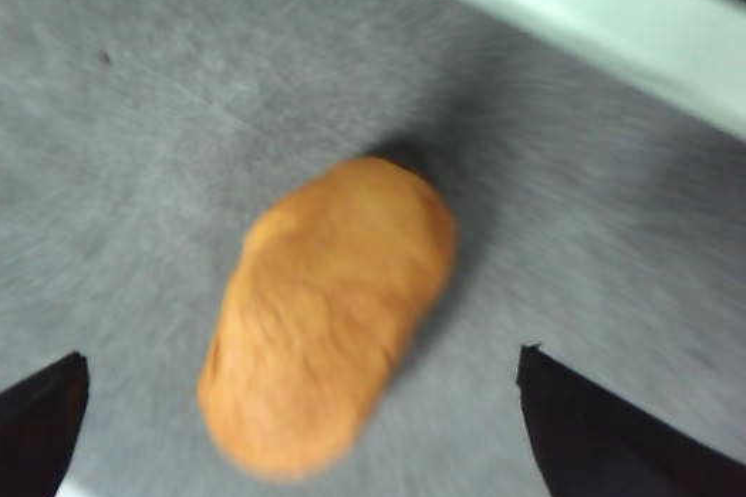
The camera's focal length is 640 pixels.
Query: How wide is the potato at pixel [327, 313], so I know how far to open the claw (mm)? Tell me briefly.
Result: That'd be about 48 mm.
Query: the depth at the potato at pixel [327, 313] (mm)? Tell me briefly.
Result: Maybe 155 mm.
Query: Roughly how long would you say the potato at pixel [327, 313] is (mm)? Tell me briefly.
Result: 88 mm, roughly.
